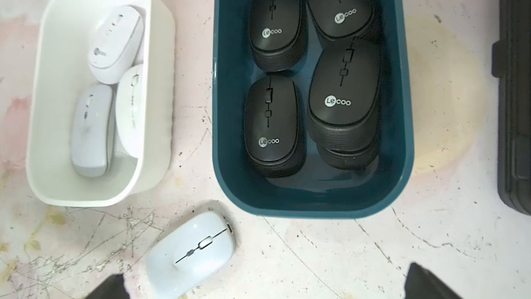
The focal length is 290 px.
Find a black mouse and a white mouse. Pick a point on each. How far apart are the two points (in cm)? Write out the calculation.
Black mouse: at (273, 125), depth ~ 28.2 cm
White mouse: at (192, 252), depth ~ 29.9 cm
Gap in the image plane ~ 14.6 cm
Depth gap = 29.9 - 28.2 = 1.7 cm
Total distance = sqrt(gap in the image plane**2 + depth gap**2) = sqrt(14.6**2 + 1.7**2) = 14.7 cm
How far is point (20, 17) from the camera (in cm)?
47.7
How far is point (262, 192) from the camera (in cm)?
28.3
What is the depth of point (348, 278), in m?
0.274
